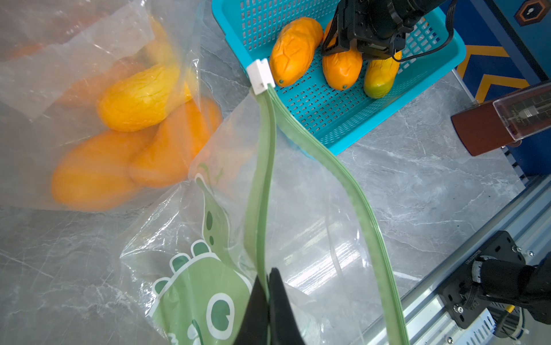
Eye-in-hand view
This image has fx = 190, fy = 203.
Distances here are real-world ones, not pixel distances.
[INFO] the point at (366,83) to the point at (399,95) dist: 8.1 cm.
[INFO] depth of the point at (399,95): 30.2 cm.
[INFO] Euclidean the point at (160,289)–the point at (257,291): 26.7 cm.
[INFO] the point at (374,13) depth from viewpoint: 26.2 cm.
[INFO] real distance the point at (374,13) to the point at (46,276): 55.3 cm.
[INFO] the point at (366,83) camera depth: 36.7 cm.
